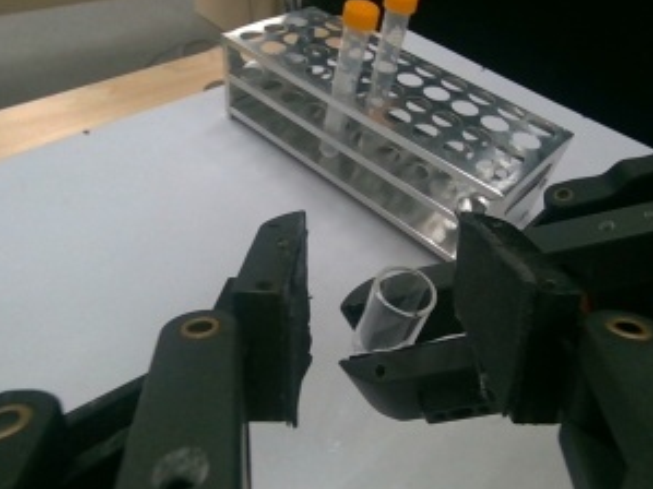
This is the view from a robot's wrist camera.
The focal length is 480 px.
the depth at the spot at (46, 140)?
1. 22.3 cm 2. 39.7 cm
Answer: 2. 39.7 cm
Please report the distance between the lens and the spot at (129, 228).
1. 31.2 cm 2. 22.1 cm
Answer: 1. 31.2 cm
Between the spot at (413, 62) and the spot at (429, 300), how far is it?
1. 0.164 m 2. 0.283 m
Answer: 2. 0.283 m
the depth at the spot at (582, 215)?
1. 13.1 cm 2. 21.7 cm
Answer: 1. 13.1 cm
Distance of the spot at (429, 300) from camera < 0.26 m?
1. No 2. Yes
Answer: 2. Yes
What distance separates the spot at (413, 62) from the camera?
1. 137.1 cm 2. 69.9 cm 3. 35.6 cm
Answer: 3. 35.6 cm
